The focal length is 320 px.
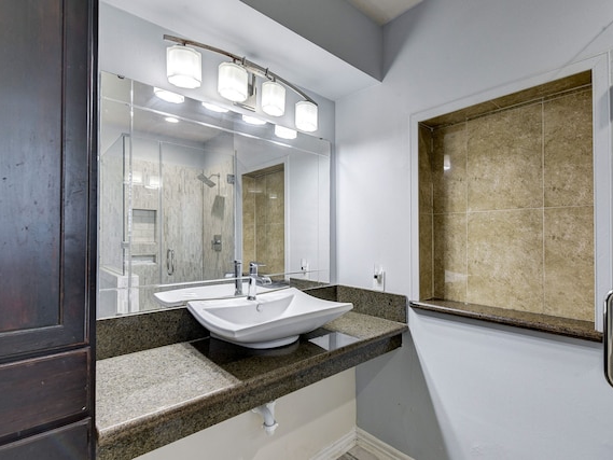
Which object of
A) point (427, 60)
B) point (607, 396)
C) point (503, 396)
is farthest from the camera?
point (427, 60)

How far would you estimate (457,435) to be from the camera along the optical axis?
1535mm

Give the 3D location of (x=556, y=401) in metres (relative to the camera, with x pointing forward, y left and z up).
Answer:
(1.25, -0.99, -0.68)

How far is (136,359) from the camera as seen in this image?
1.22m

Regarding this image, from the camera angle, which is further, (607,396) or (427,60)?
(427,60)

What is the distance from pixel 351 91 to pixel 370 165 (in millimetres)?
498

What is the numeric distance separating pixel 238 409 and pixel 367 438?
4.09 feet

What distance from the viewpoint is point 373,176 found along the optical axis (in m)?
1.89

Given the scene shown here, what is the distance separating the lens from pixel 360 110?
6.46 ft

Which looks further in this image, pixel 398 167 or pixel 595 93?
pixel 398 167

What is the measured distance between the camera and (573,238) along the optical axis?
1.37 metres

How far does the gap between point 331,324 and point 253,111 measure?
1229mm

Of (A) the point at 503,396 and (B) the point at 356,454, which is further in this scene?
(B) the point at 356,454

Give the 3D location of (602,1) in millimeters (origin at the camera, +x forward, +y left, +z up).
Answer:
(1155, -1083, 835)

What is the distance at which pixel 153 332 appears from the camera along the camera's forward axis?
1.34 m

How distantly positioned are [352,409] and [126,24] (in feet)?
7.72

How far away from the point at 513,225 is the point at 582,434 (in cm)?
87

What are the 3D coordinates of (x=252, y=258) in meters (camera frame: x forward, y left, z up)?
(1.73, 0.30, -0.15)

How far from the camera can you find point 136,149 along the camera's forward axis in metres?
1.31

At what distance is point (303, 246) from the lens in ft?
6.48

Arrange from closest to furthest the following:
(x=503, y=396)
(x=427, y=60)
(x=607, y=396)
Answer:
(x=607, y=396) → (x=503, y=396) → (x=427, y=60)

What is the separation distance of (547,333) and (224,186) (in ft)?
5.11

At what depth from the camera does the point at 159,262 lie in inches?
54.1
